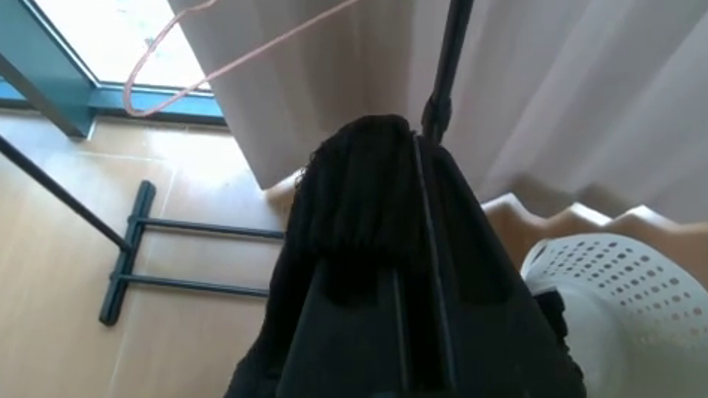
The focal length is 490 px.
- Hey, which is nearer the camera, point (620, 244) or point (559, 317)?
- point (620, 244)
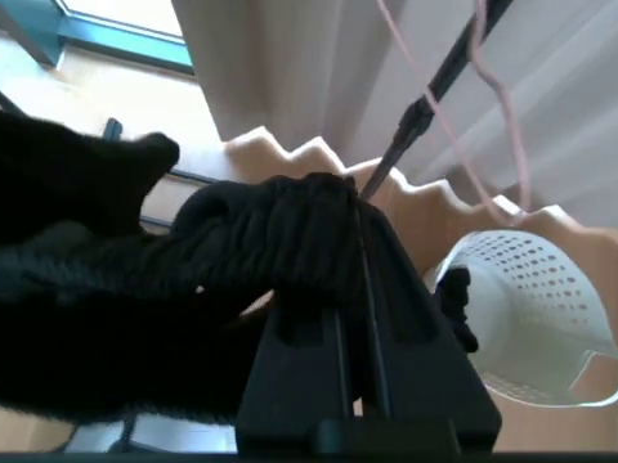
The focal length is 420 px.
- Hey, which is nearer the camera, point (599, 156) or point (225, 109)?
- point (599, 156)
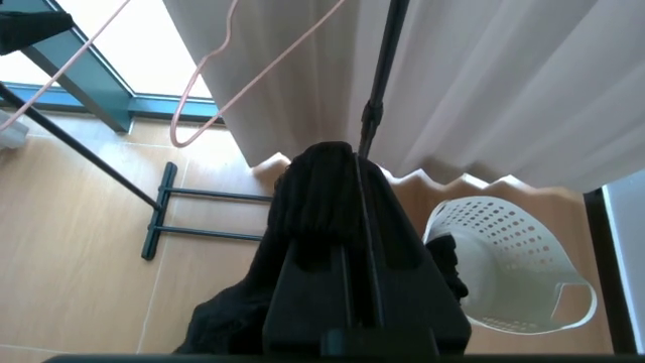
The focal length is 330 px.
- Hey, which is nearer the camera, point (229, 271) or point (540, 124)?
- point (540, 124)
